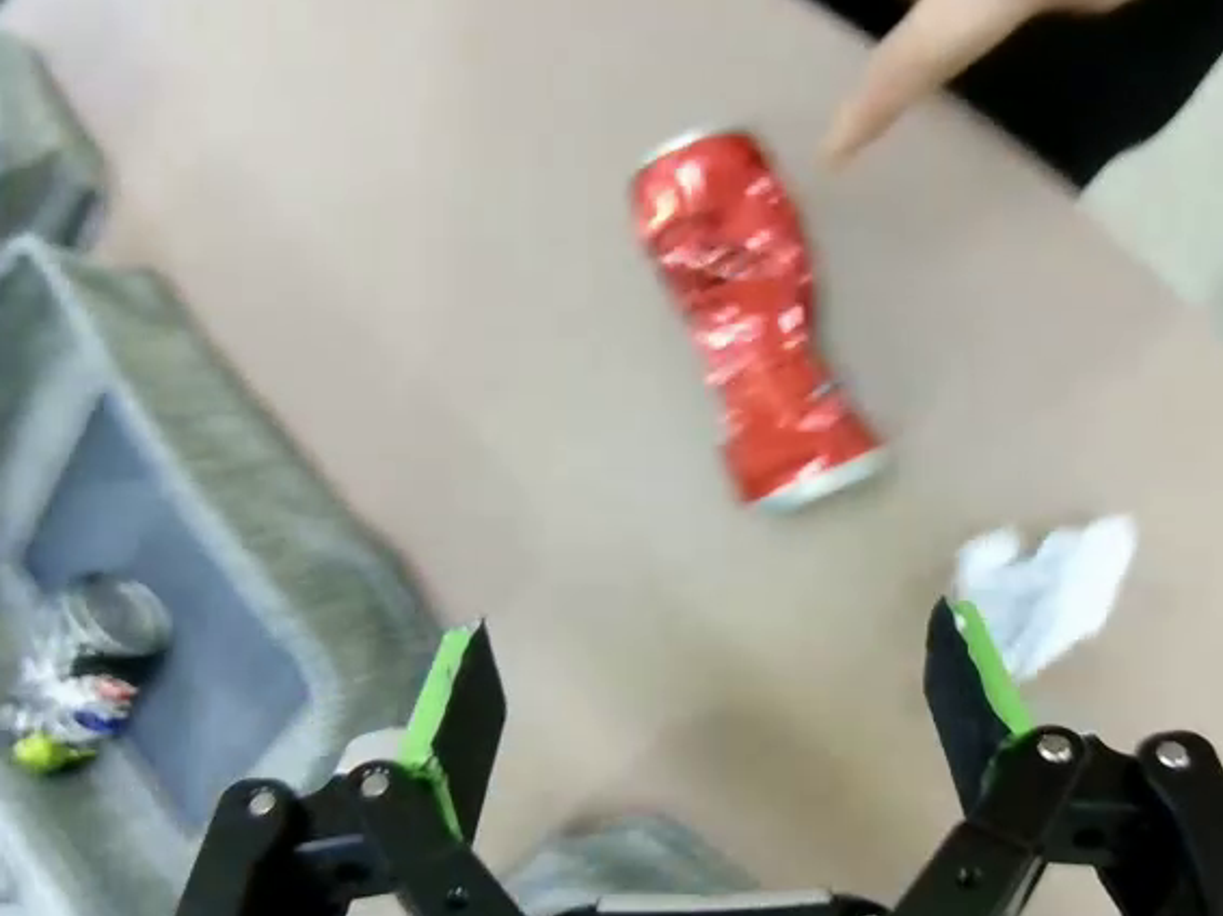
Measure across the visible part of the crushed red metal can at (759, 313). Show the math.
Actual size ~ 4.1 cm
Endpoints: (692, 339), (813, 293)
Size in pixels = sqrt((813 - 692)**2 + (339 - 293)**2) = 129 px
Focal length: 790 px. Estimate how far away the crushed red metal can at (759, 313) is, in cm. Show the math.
Depth = focal length * actual size / size in pixels = 790 * 4.1 / 129 = 25.1 cm
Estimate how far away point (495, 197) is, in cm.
31.2
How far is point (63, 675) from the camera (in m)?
0.274
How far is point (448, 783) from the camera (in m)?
0.103
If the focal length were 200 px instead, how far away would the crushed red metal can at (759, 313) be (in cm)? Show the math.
Depth = focal length * actual size / size in pixels = 200 * 4.1 / 129 = 6.4 cm
